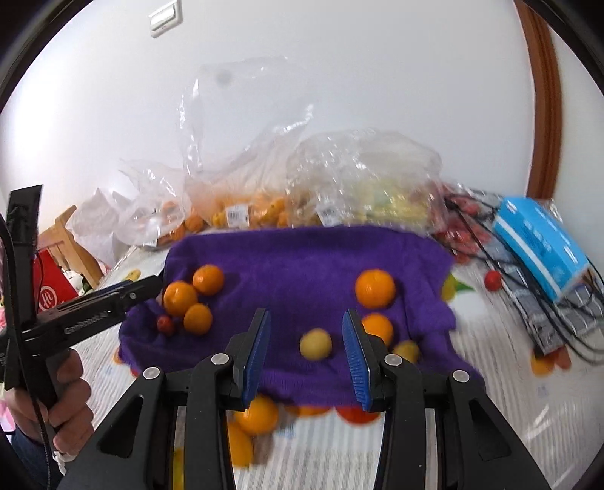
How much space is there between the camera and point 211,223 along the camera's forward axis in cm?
42.3

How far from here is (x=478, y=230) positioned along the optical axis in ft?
0.85

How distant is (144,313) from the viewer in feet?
0.76

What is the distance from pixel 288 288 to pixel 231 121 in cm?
29.5

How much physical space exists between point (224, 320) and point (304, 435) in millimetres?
152

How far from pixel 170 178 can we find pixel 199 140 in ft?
0.43

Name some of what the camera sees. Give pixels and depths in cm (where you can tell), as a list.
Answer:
- blue box (540,245)
- towel (302,256): 31.3 cm
- yellow fruit (316,343): 18.5 cm

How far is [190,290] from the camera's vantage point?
247 millimetres

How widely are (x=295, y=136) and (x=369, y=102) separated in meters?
0.20

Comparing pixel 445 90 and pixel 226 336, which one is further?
pixel 445 90

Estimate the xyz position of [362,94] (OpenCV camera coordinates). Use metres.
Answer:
(0.101, -0.291, 0.333)

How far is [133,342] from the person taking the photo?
0.19m

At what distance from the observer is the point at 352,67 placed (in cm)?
30.3

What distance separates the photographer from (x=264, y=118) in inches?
12.89

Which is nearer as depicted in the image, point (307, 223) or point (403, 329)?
point (403, 329)

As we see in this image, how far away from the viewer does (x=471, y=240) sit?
25.2cm

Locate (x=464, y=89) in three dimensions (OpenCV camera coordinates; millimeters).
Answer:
(301, -317, 275)

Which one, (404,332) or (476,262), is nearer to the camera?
(404,332)
